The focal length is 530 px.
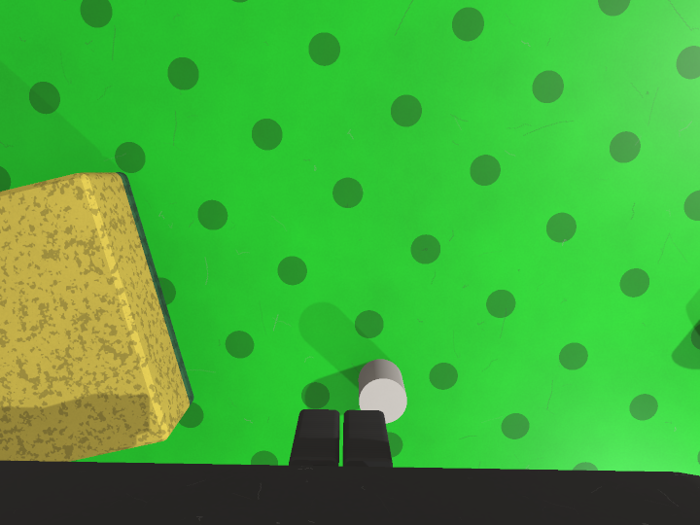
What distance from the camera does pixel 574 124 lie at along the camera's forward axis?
234mm

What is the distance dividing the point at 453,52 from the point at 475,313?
0.117 meters

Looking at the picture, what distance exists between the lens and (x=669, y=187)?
23.9cm

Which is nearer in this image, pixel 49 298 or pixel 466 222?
pixel 49 298

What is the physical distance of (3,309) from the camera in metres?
0.210

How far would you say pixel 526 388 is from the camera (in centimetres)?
25.6

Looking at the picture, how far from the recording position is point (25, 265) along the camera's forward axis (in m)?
0.207

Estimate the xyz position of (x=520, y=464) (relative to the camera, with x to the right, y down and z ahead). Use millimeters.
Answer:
(85, 100, 263)

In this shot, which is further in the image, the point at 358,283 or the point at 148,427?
the point at 358,283

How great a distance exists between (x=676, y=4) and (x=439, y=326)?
172 mm

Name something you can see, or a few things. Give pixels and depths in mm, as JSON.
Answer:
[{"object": "cylinder", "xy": [382, 389], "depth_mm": 231}, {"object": "sponge", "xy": [83, 324], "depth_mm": 211}]

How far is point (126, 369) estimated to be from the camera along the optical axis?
0.214 m

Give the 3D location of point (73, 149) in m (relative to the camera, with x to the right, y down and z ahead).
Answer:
(-0.124, -0.051, 0.237)

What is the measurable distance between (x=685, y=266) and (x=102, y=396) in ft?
0.864

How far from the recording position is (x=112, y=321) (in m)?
0.211

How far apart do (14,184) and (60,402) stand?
0.102m

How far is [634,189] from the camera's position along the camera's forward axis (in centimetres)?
23.9

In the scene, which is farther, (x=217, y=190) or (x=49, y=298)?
(x=217, y=190)
